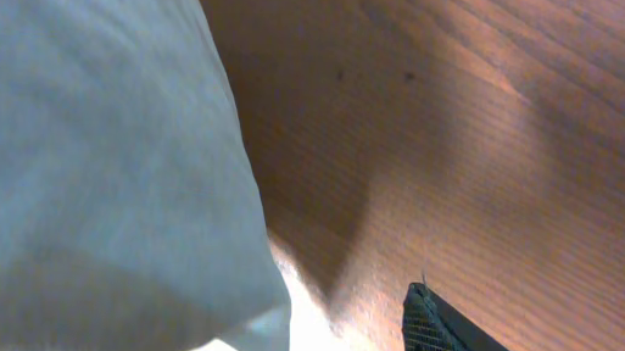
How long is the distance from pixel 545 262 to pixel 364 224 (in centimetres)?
8.8

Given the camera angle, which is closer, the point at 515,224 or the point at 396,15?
the point at 515,224

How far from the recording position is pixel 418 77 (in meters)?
0.220

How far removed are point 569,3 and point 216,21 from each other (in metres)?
0.198

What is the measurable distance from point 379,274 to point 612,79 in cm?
15.6

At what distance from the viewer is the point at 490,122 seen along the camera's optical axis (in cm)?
21.3

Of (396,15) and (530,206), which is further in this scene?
(396,15)

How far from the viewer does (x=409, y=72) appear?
22.1cm

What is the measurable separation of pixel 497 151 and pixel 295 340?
0.143 meters

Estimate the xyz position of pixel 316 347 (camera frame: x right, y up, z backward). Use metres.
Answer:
(0.002, -0.088, -0.204)

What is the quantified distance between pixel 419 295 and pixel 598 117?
179 millimetres

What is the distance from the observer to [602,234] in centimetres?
19.9

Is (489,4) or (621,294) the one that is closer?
(621,294)

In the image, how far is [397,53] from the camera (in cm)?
22.3

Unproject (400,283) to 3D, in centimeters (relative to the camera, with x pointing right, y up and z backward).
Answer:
(4.4, -5.5, -20.5)

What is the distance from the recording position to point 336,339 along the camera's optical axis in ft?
0.668

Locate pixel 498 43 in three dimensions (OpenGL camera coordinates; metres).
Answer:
(0.101, 0.072, -0.219)

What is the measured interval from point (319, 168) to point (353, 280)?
2.43 inches

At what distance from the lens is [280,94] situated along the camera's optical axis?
0.744ft

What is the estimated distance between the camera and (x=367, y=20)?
22.8cm

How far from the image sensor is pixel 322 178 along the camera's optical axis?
21.7 centimetres
